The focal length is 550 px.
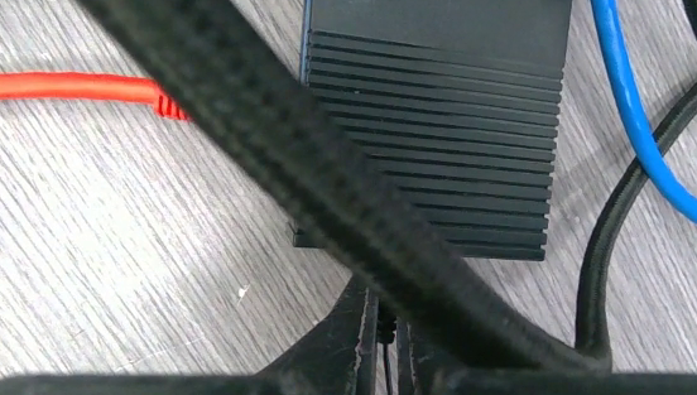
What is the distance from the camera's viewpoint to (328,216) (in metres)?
0.050

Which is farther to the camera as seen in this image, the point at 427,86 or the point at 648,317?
the point at 648,317

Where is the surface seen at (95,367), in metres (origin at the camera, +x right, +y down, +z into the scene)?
(-0.067, 0.046, 0.151)

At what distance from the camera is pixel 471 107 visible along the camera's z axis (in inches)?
5.28

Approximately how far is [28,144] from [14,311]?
0.142ft

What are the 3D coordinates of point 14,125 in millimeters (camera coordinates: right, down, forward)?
(-84, -18, 146)

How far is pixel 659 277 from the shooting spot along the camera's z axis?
0.174 meters

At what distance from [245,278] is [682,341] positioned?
148 mm

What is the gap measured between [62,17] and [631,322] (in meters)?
0.191

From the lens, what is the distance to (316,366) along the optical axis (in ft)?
0.268

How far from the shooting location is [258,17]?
15.3 centimetres

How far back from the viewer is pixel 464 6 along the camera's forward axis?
0.437ft

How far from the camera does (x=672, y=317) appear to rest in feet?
0.576

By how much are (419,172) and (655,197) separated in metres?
0.094

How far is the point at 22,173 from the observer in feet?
0.482

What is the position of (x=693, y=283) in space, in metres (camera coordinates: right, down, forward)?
(0.119, 0.030, 0.176)

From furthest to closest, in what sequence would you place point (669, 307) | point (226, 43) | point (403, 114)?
point (669, 307), point (403, 114), point (226, 43)

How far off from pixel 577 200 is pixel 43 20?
0.519 ft

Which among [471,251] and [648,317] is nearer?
[471,251]

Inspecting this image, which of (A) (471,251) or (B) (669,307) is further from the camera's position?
(B) (669,307)

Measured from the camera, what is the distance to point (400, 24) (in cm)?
13.2

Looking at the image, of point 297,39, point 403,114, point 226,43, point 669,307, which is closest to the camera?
point 226,43
